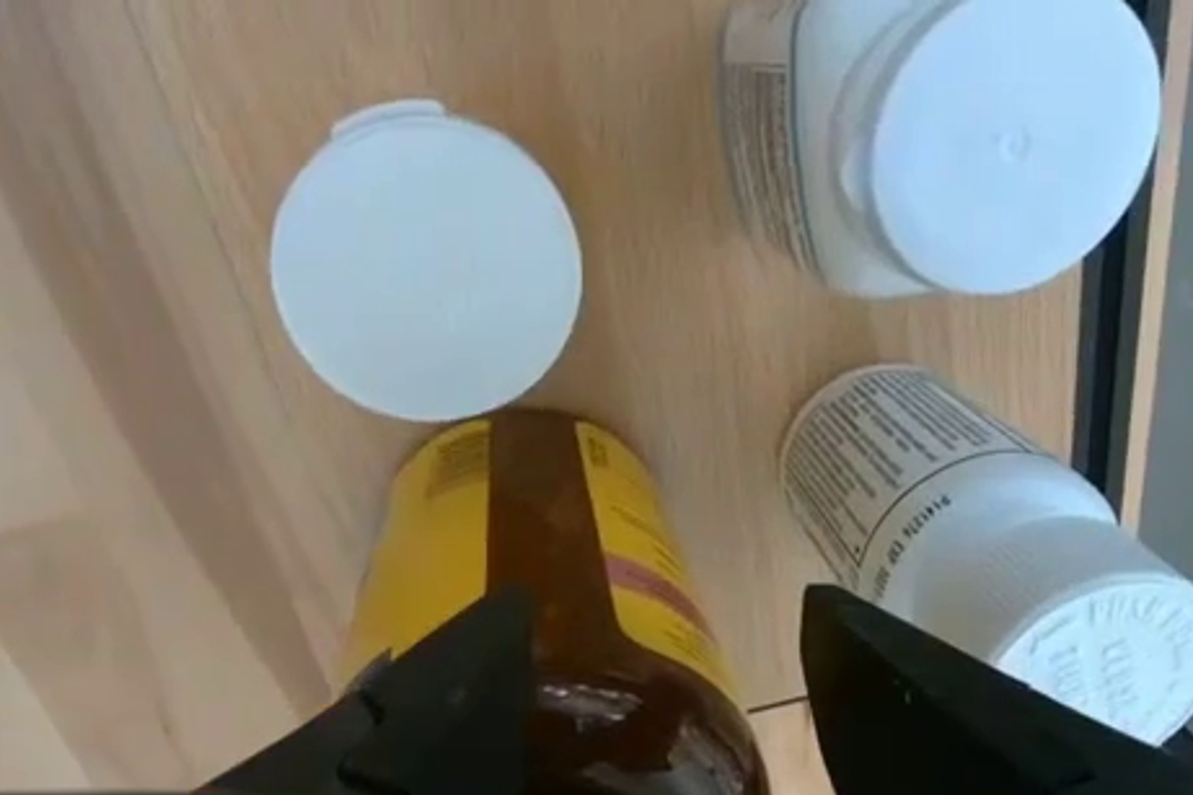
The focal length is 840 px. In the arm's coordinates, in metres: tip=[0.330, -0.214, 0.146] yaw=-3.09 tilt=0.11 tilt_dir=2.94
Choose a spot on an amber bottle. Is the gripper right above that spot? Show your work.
Amber bottle: pixel (555, 596)
Going straight down, the gripper lands at: (598, 391)
Error right in the image ≈ -0.015 m
Error up in the image ≈ -0.007 m
Image right, in the arm's axes = (cos(yaw), sin(yaw)) = (cos(-3.09), sin(-3.09)) = (-0.999, -0.052)
Image up, in the arm's axes = (-sin(yaw), cos(yaw)) = (0.052, -0.999)
Move = error right * image right + error up * image up = -0.015 * (-0.999, -0.052) + (-0.007) * (0.052, -0.999) = (0.015, 0.008) m
Target = tip + move = (0.330, -0.214) + (0.015, 0.008) = (0.345, -0.206) m
Length of the move = sqrt(0.015^2 + 0.008^2) = 0.017 m
Lined up (within 0.02 m)? 0.017 < 0.02, so yes
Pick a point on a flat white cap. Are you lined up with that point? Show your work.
Flat white cap: pixel (425, 257)
Going straight down, the gripper lands at: (598, 391)
Error right in the image ≈ -0.032 m
Error up in the image ≈ 0.042 m
Image right, in the arm's axes = (cos(yaw), sin(yaw)) = (cos(-3.09), sin(-3.09)) = (-0.999, -0.052)
Image up, in the arm's axes = (-sin(yaw), cos(yaw)) = (0.052, -0.999)
Move = error right * image right + error up * image up = -0.032 * (-0.999, -0.052) + 0.042 * (0.052, -0.999) = (0.034, -0.040) m
Target = tip + move = (0.330, -0.214) + (0.034, -0.040) = (0.364, -0.254) m
Length of the move = sqrt(0.034^2 + (-0.040)^2) = 0.052 m
Lined up (within 0.02 m)? 0.052 >= 0.02, so no
